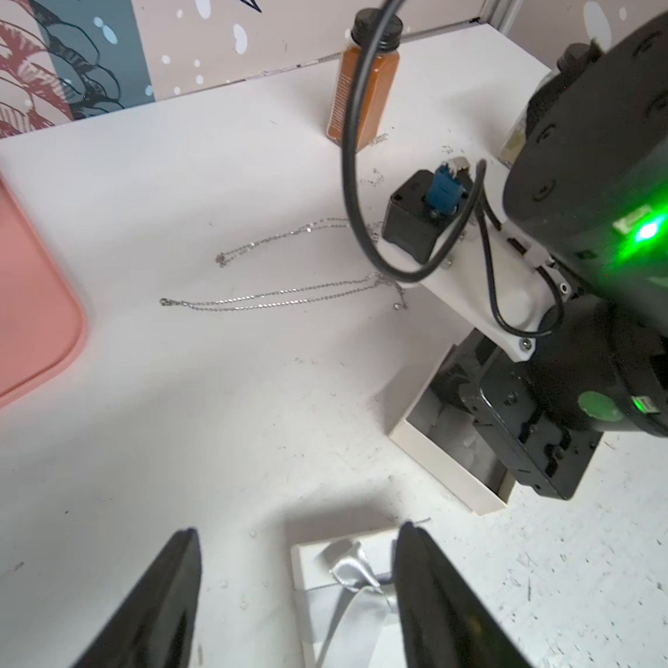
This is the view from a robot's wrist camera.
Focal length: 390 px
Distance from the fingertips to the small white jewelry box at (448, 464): 7.0 in.
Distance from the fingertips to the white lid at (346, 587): 4.5 in.
